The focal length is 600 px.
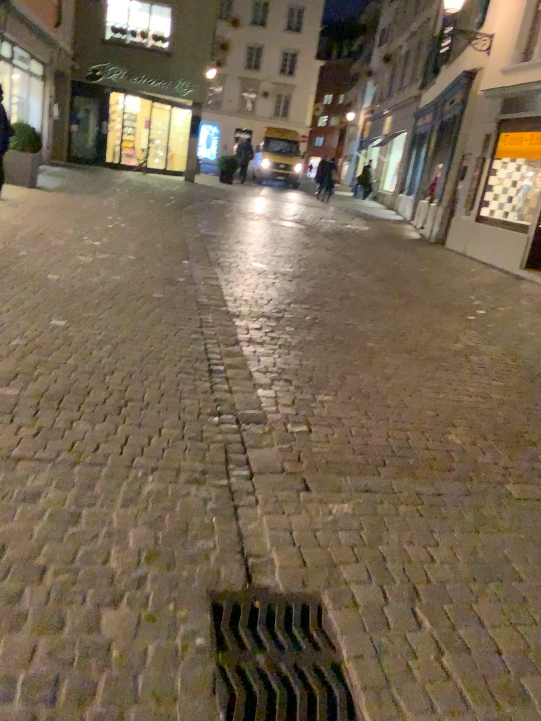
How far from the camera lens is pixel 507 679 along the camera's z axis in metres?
1.73

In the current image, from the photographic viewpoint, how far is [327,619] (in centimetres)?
189

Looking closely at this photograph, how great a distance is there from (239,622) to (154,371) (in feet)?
6.50

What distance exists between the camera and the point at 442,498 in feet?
8.81

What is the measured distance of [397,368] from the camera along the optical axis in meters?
4.38

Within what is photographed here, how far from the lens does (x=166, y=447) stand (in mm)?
2740

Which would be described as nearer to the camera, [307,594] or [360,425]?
[307,594]

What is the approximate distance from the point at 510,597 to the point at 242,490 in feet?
3.56

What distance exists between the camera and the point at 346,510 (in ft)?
8.13

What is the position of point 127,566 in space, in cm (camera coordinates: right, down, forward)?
(-46, 69, 194)

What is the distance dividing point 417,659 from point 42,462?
1586mm

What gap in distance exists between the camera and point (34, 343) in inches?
142

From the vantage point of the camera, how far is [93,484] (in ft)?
7.68

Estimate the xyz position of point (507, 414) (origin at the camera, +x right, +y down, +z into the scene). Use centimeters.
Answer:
(153, 40, 384)

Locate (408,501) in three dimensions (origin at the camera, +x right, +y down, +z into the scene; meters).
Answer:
(0.61, 0.65, 2.62)

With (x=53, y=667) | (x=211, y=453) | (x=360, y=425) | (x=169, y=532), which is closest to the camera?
(x=53, y=667)

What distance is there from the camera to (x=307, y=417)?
334 centimetres

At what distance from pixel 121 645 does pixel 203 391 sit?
190cm

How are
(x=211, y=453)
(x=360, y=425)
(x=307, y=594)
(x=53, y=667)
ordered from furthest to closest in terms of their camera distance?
(x=360, y=425) → (x=211, y=453) → (x=307, y=594) → (x=53, y=667)

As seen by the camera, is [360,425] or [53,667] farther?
[360,425]

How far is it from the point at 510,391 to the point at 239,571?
2912 millimetres

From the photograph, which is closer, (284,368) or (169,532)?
(169,532)

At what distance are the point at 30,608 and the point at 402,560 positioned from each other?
1.28 meters
